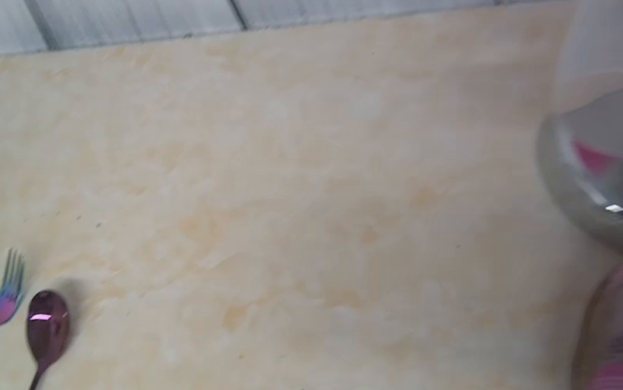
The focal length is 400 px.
Q1. camera distance: the surface at (580, 147) less than the surface at (467, 354)? Reply YES or NO.
A1. NO

Q2. Give me the range from the camera to the surface at (36, 232). [meters] A rough figure will do.
A2. 0.30 m

Q3. Does the surface at (426, 250) appear deeper in the image than the surface at (59, 30)? Reply YES or NO.
A3. NO

Q4. Estimate the camera's range to the surface at (540, 271). [meters] A rough figure will do.
A4. 0.28 m

Q5. What is the true 3D distance from the surface at (350, 346) to the surface at (36, 232) in meters? A rough figure will do.
A5. 0.28 m

Q6. What's the spatial distance between the surface at (540, 271) and the surface at (580, 147) in meters? A rough figure will do.
A6. 0.09 m

